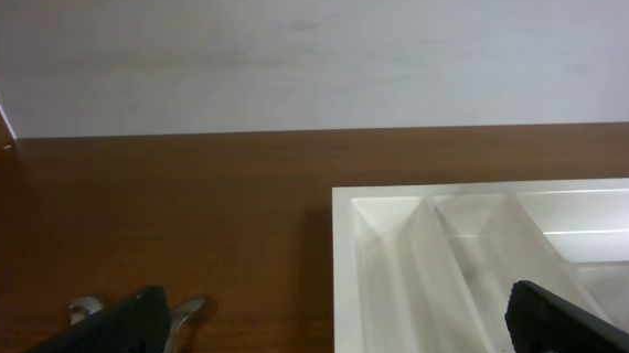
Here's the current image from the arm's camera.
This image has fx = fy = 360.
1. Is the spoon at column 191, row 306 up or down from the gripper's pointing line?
Down.
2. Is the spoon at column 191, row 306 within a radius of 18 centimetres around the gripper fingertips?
No.
